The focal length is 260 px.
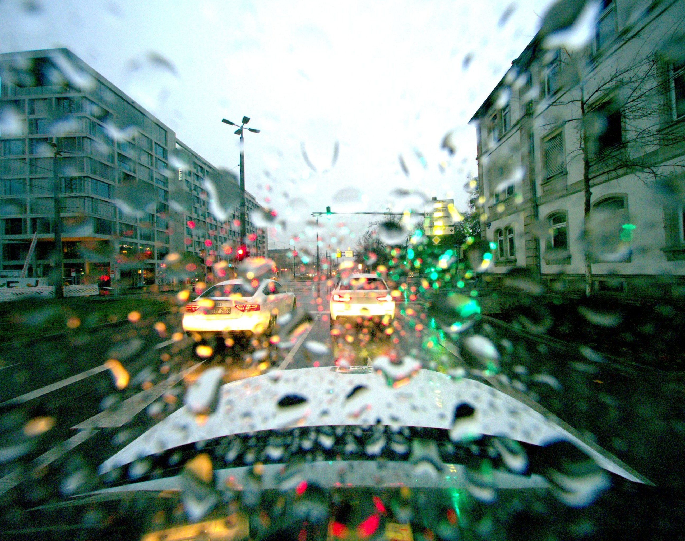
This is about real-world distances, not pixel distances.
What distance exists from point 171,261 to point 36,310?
50722 mm

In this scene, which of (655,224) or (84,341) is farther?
(655,224)

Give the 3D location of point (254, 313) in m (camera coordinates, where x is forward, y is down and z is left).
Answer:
(5.37, 0.92, 1.94)

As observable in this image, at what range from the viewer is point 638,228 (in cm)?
856

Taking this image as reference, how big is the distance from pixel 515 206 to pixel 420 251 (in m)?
5.74

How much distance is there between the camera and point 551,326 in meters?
5.81

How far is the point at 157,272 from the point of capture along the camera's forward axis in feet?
177

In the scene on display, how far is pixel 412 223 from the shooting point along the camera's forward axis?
1656 cm

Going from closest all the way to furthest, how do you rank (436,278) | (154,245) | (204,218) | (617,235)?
(617,235) < (436,278) < (154,245) < (204,218)

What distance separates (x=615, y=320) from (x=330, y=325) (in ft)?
18.6

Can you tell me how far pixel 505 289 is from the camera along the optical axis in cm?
1551

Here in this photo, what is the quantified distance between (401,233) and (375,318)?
1139 cm

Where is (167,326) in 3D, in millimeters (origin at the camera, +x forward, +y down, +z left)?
(5112, 1136, 3576)

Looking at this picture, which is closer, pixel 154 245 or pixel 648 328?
pixel 648 328

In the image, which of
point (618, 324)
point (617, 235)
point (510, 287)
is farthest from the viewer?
point (510, 287)

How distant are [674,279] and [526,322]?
205 inches

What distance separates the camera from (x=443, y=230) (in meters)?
16.1

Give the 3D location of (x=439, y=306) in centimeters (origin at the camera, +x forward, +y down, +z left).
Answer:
(1131, 161, -406)

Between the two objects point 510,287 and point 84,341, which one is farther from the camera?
point 510,287

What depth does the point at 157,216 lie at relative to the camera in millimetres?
54052

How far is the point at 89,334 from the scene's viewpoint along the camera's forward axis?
6752mm

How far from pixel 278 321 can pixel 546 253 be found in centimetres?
1330

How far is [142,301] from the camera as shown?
52.4ft
